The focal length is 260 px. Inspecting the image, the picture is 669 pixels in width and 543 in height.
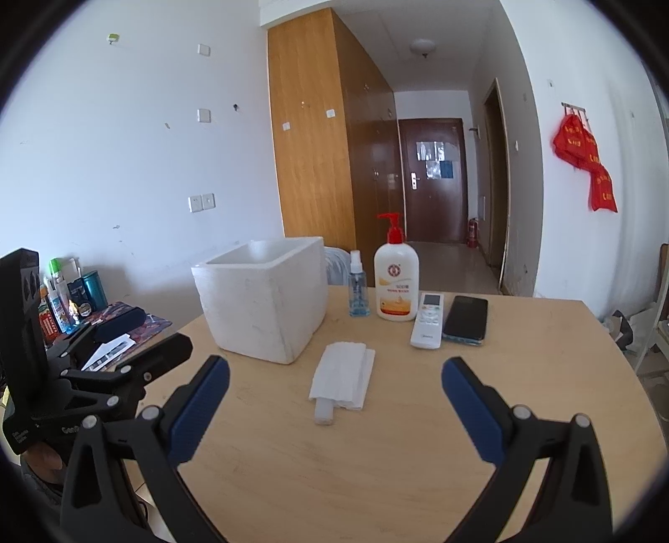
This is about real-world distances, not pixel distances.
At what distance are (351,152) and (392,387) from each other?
1680 millimetres

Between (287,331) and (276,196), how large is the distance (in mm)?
1693

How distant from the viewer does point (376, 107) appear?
2.234 metres

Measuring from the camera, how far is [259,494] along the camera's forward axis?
18.1 centimetres

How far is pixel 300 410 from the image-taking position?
29.5cm

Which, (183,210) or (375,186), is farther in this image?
(375,186)

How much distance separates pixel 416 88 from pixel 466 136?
3.558ft

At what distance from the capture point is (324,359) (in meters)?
0.373

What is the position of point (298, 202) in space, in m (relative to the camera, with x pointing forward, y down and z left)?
(1.853, -0.615, 0.279)

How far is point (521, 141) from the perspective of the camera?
127.1 cm

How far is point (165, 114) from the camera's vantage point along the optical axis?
86.3 cm

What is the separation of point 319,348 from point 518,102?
206.1 centimetres

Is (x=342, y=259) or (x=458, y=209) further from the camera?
(x=458, y=209)

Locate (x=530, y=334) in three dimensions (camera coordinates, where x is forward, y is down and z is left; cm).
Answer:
(35.9, 9.1, -35.5)

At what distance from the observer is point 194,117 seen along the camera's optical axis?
103.5 centimetres

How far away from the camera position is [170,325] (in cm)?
54.1

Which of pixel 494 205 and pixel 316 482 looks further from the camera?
pixel 494 205
